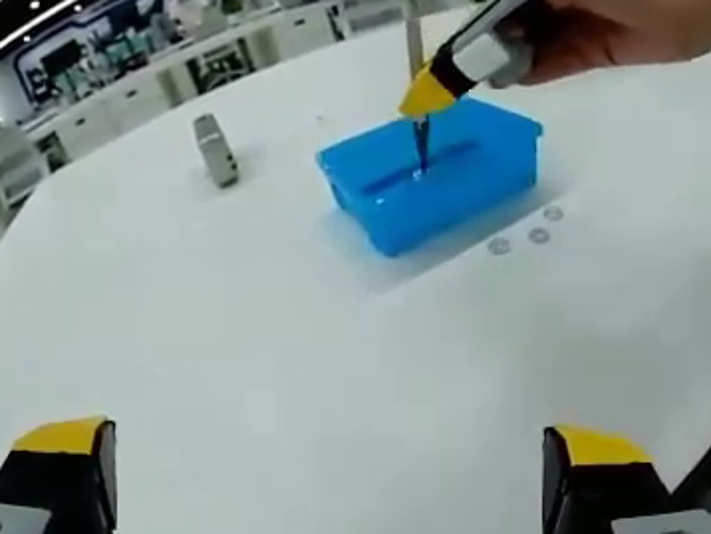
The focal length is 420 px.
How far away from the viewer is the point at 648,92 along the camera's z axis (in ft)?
1.36

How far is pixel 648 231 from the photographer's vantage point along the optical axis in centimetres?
25.8

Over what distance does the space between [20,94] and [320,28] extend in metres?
4.66

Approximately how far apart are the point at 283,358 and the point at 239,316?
0.06 meters

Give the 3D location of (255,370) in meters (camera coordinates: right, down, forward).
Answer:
(-0.065, 0.069, 0.266)

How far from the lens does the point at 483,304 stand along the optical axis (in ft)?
0.85

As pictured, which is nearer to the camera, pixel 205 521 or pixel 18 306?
pixel 205 521

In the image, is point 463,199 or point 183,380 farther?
point 463,199

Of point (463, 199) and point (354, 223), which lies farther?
point (354, 223)

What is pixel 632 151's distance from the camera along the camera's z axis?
0.33 meters

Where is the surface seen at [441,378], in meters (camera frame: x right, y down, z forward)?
(0.049, 0.063, 0.229)

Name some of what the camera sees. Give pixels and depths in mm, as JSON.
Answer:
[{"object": "tweezers", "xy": [424, 130], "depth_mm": 286}, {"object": "blue container", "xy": [441, 185], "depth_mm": 296}]

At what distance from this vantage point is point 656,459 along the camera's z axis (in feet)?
0.49

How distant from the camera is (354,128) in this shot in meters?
0.52

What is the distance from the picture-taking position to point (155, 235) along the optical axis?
44.7cm

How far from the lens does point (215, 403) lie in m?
0.25

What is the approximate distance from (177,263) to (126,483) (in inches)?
9.03

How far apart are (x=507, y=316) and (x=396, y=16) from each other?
2850 mm
